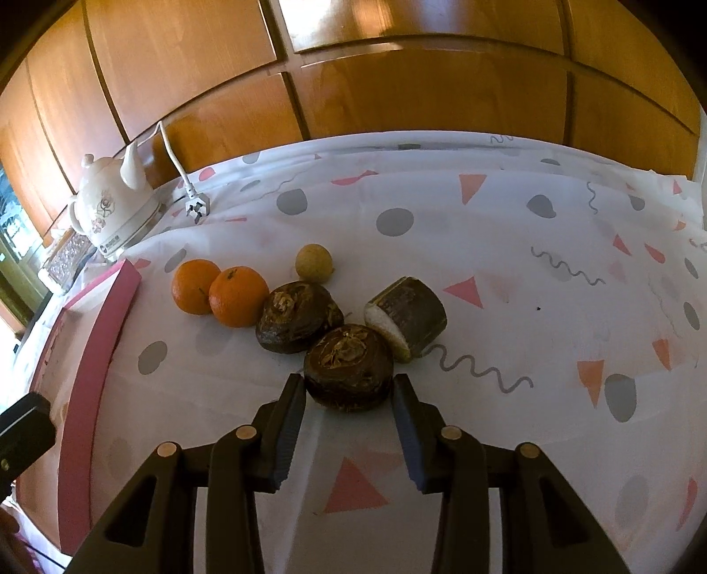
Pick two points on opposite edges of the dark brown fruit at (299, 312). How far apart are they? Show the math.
Physical size ≈ 4.7 cm
Edges: (259, 342), (328, 292)
Size in pixels = sqrt((328 - 259)^2 + (342 - 292)^2) = 85 px
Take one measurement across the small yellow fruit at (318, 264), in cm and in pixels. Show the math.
Physical size ≈ 2.6 cm
Edges: (295, 258), (334, 268)
Size in pixels = sqrt((334 - 295)^2 + (268 - 258)^2) = 40 px
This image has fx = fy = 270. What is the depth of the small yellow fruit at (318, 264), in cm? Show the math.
Distance from the camera = focal length * physical size / size in pixels = 270 * 2.6 / 40 = 17.6 cm
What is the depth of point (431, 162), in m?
0.258
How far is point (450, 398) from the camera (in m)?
0.116
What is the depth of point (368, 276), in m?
0.175
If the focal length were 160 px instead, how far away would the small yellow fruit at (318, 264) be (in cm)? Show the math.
Distance from the camera = focal length * physical size / size in pixels = 160 * 2.6 / 40 = 10.4 cm
